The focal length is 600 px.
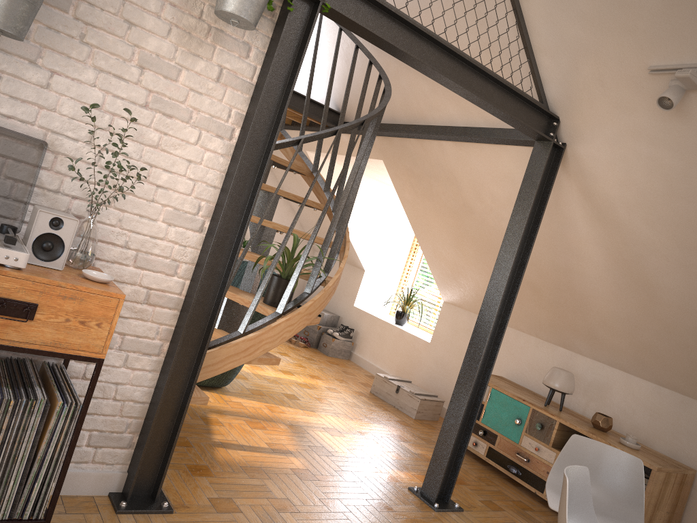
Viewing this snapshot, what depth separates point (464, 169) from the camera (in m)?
4.76

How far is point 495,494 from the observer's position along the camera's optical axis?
14.0 ft

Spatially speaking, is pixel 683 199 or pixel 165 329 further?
pixel 683 199

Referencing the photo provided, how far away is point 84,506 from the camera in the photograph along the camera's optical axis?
2483 mm

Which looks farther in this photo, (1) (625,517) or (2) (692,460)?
(2) (692,460)

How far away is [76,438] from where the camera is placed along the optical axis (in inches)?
81.2

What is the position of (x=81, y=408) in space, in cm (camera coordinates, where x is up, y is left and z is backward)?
(-59, 92, -207)

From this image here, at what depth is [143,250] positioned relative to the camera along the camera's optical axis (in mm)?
2535

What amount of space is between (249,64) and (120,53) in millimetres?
543

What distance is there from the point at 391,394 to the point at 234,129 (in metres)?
3.87

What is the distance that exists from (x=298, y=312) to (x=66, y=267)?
1335 mm

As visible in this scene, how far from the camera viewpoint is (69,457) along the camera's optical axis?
2063 mm

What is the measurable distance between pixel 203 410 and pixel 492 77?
9.12 ft

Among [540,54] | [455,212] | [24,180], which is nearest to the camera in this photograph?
[24,180]

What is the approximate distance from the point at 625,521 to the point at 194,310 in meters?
2.04

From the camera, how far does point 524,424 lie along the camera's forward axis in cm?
461

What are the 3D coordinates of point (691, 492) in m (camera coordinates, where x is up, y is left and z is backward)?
(-1.76, -2.36, -4.14)

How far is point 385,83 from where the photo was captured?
411 centimetres

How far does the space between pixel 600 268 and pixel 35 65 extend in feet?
12.0

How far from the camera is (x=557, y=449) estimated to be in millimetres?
4365

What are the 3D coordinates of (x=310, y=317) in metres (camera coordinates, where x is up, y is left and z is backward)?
(-0.46, 0.21, -3.39)

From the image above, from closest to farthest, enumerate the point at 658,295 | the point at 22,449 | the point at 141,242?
the point at 22,449 → the point at 141,242 → the point at 658,295
